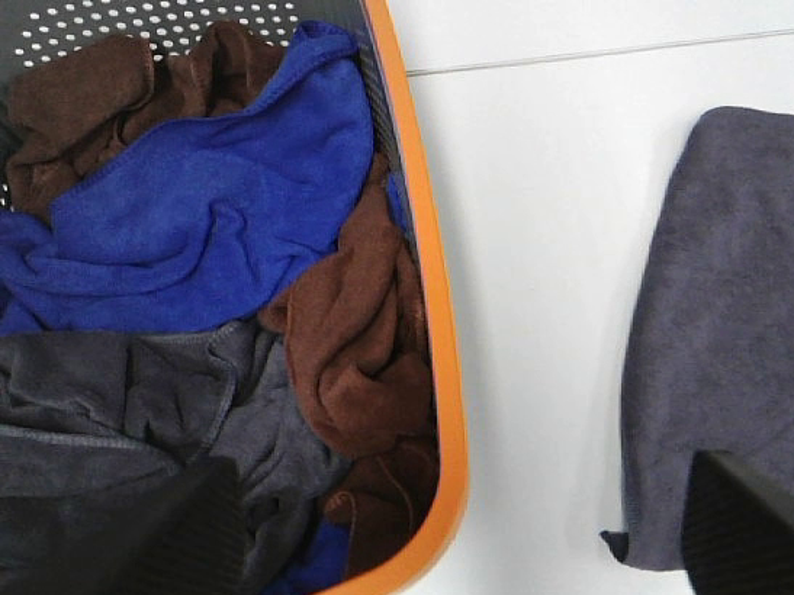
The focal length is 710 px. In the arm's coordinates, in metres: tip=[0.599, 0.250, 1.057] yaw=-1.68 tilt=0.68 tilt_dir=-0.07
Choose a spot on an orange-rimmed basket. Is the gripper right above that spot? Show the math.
Orange-rimmed basket: pixel (443, 364)
Where the gripper would land: (462, 531)
Offset right in the image ~ -0.009 m
Offset up in the image ~ 0.059 m
Image right, in the arm's axes = (cos(yaw), sin(yaw)) = (cos(-1.68), sin(-1.68)) = (-0.109, -0.994)
Image up, in the arm's axes = (-sin(yaw), cos(yaw)) = (0.994, -0.109)
Move = offset right * image right + offset up * image up = -0.009 * (-0.109, -0.994) + 0.059 * (0.994, -0.109) = (0.060, 0.003) m
Goal = tip + move = (0.599, 0.250) + (0.060, 0.003) = (0.659, 0.253) m
Distance to move = sqrt(0.060**2 + 0.003**2) = 0.060 m
Lined up (within 0.02 m)? 0.060 >= 0.02, so no
